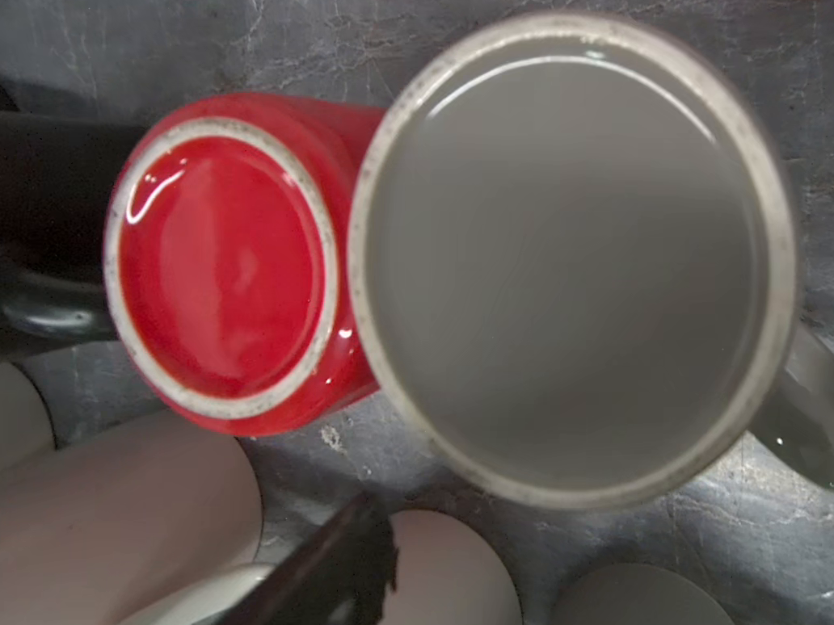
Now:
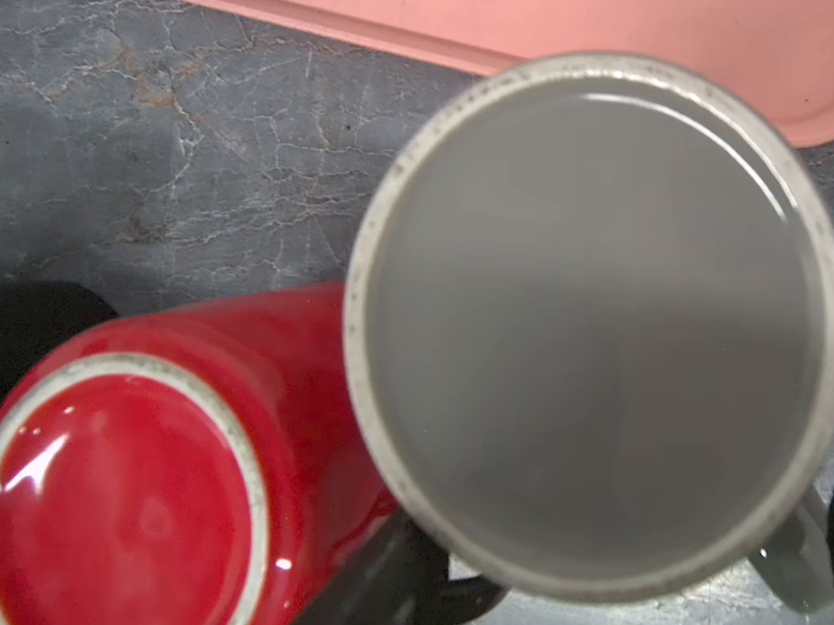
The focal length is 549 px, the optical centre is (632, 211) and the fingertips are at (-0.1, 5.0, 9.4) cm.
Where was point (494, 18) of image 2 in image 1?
out of view
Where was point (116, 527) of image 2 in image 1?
[219, 266]
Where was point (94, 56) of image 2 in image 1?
out of view
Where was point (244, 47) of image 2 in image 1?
out of view
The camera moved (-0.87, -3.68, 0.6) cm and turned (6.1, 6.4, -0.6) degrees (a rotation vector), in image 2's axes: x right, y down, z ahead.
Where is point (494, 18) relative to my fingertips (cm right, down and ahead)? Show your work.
Same point in image 1: out of view, so can't triangulate
Depth by eye ≈ 19.9 cm
Right of the camera ≈ -5.0 cm
Down from the camera ≈ -6.6 cm
Offset = (right, down, depth) - fingertips = (-5.0, -6.6, 19.9) - (-0.1, 5.0, 9.4) = (-4.9, -11.6, 10.5) cm
Between the fingers? no
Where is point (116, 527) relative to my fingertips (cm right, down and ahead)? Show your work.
Same point in image 1: (219, 266)
Lens distortion: small
With the camera's turn undone = (219, 266) rotated by (-6.1, -6.4, 0.6) degrees = (104, 329)
Disparity in y = 329 - 527 = -198 px
Pixels from centre = 329 - 211 = 118 px
Depth = (focal length · move down - pixels from centre · move ahead) / disparity = (549 · (-3.68) - 118 · 0.6) / (-198) = (-2020.32 - 70.8) / (-198) = -2091.12 / (-198) = 10.6 cm
Right of the camera ≈ -10.0 cm
Down from the camera ≈ 5.7 cm
Offset = (right, down, depth) - fingertips = (-10.0, 5.7, 10.6) - (-0.1, 5.0, 9.4) = (-9.9, 0.7, 1.2) cm
Between the fingers? no
